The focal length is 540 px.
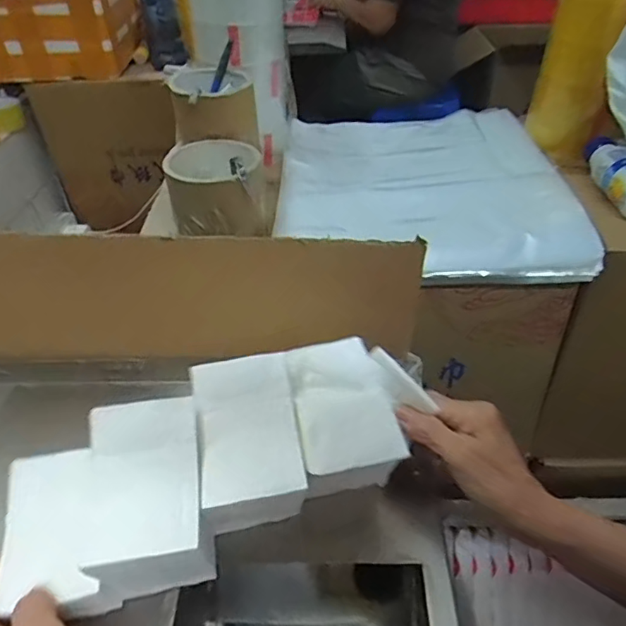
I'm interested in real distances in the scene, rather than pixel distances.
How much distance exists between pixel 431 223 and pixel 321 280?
0.206 metres

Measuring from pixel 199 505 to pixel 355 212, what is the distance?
1.318 ft

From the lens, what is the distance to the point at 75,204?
1.235 meters

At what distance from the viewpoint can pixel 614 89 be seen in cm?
52.7

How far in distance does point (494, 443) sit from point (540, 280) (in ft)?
0.814

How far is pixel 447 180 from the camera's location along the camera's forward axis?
65.7 centimetres

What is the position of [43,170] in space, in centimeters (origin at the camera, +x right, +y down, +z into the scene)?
(-58.8, -31.0, 118.0)

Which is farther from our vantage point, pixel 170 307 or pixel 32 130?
pixel 32 130

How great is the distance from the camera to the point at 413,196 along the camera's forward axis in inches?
25.39

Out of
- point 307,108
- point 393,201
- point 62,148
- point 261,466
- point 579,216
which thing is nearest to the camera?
point 261,466

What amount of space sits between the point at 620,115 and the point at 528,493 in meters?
0.406

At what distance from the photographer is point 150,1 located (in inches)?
43.55

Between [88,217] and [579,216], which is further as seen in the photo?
[88,217]

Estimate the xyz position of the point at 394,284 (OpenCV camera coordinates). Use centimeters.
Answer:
(6.9, -2.4, 45.1)

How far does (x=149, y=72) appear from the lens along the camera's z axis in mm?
1077

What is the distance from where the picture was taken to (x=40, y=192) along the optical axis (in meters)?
1.178

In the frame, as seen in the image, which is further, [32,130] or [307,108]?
[307,108]

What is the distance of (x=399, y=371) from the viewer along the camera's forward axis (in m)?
0.411

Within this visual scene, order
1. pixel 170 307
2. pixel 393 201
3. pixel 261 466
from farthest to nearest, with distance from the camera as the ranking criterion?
pixel 393 201
pixel 170 307
pixel 261 466

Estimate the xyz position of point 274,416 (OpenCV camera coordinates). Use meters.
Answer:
(-0.026, 0.071, 0.370)

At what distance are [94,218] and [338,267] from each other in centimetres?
99.0

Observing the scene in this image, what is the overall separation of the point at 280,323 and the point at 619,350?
437 millimetres

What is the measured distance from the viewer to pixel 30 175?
114.4 centimetres
